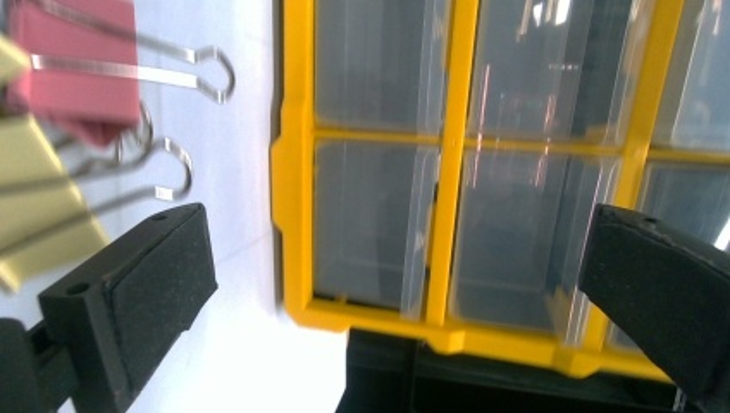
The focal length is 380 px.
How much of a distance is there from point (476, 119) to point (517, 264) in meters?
0.09

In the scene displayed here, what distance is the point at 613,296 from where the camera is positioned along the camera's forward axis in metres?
0.08

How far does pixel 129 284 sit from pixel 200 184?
0.13 meters

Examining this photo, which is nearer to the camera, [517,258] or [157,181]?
[157,181]

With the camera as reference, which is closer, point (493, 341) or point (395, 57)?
point (395, 57)

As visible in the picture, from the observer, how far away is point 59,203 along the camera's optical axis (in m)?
0.10

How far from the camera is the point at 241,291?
0.23 meters

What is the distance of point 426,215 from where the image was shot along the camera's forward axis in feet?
0.74

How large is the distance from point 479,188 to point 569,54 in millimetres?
85

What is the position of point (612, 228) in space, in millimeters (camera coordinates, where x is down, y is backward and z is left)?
(5, -79, -53)

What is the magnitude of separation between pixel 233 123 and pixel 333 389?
368 mm

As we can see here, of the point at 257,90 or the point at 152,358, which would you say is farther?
the point at 257,90

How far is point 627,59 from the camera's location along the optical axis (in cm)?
19.1

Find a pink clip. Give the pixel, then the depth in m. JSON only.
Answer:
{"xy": [74, 73], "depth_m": 0.095}

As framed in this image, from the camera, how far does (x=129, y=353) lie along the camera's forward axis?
0.06 m

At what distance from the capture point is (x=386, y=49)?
0.22 metres

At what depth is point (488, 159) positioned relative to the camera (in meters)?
0.22

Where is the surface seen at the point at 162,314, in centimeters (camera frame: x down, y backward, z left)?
(2.0, -7.0, 3.8)
